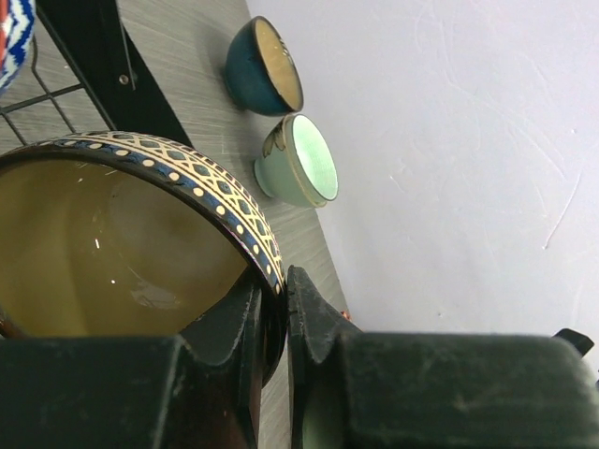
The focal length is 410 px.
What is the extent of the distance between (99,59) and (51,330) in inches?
6.87

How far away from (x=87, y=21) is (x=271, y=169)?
0.858 feet

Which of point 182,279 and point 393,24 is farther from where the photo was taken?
point 393,24

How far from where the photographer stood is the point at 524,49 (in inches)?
22.31

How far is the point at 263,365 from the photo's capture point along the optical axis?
0.381ft

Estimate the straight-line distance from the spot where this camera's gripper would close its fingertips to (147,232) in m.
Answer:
0.050

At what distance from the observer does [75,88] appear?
0.244 m

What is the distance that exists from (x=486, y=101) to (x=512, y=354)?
2.094 feet

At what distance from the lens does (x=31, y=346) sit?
0.033 meters

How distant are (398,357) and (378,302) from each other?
2.208 ft

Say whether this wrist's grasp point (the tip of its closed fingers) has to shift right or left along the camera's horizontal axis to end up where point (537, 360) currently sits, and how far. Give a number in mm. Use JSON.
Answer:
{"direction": "right", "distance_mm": 29}

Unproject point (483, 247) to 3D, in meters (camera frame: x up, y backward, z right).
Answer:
(-0.035, -0.620, 0.276)

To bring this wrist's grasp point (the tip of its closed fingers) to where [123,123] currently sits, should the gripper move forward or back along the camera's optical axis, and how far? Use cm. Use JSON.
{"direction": "forward", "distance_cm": 11.3}

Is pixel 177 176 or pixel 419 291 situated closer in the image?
pixel 177 176

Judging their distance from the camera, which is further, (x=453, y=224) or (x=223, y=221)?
(x=453, y=224)

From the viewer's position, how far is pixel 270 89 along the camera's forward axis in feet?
1.522

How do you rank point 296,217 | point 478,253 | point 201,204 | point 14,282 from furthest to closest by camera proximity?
point 478,253
point 296,217
point 14,282
point 201,204

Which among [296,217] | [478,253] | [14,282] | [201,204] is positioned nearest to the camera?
[201,204]

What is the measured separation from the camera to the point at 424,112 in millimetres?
619

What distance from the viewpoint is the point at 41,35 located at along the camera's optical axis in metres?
0.236

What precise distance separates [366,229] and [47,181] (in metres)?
0.578

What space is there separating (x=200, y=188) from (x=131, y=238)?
63 mm

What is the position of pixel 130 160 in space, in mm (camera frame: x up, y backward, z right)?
(16, -99, -42)

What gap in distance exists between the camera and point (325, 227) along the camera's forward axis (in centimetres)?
68.8

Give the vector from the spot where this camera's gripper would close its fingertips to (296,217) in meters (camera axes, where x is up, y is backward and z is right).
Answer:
(0.029, -0.433, 0.004)

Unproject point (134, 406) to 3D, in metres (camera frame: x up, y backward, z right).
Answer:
(-0.015, -0.032, -0.013)

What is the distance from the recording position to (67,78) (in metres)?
0.244
